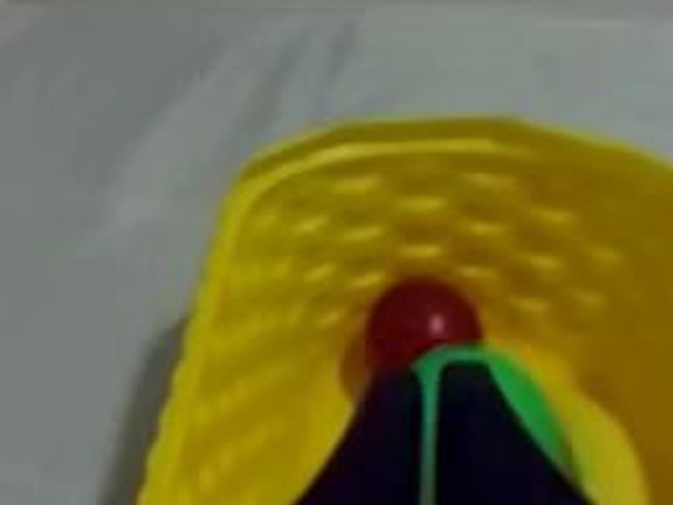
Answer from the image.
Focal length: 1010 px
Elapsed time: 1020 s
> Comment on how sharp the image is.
The image is blurry, with soft edges and little fine detail.
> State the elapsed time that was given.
1020 s
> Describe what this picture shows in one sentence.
A dark gripper reaches into a yellow basket holding a round, shiny red object, a green object and a yellow object, with a pale grey surface around it.
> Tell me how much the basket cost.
The photo doesn't show the basket's price, so I can't tell.
> How wide does the hand have to open to take the small red fruit located at (418, 314)? Answer in millimeters.
44
